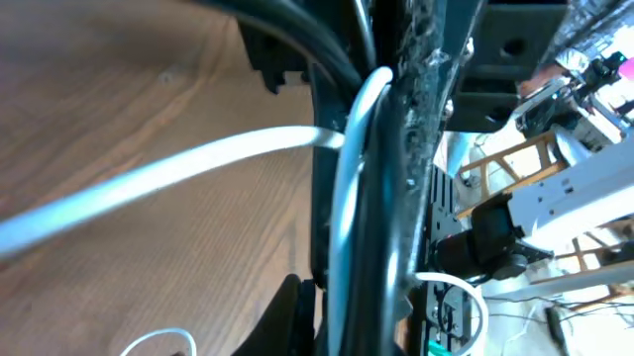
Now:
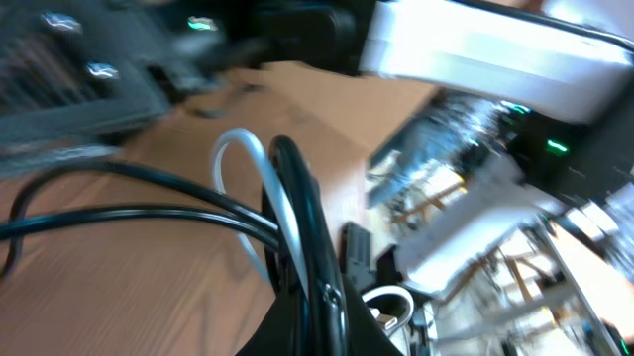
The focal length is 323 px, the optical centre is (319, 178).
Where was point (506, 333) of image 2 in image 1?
[552, 301]
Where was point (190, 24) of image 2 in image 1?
moved
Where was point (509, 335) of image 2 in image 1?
[555, 304]
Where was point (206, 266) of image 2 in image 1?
[292, 193]
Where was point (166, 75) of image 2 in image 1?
moved
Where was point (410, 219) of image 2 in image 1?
[466, 175]
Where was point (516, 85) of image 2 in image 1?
out of view
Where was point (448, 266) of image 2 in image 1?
[585, 220]
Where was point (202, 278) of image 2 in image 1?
[289, 204]
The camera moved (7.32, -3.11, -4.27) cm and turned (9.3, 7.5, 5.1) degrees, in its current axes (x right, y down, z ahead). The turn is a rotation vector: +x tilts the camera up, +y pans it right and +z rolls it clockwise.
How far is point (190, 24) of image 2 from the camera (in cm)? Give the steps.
Same point in image 1: it moved, so can't triangulate
Depth by eye ≈ 18.3 cm
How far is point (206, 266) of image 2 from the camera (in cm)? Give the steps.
Same point in image 1: (292, 193)
Lens distortion: small
Corrected for the turn = (292, 193) rotated by (-9.3, -7.5, -5.1) degrees = (252, 252)
Shift in x = 252 - 206 = 46 px
Pixels from centre = 252 - 319 = -67 px
Depth = (focal length * move right - pixels from centre * move ahead) / shift = (323 * 7.32 - (-67) * (-4.27)) / 46 = (2364.36 - 286.09) / 46 = 2078.27 / 46 = 45.2 cm
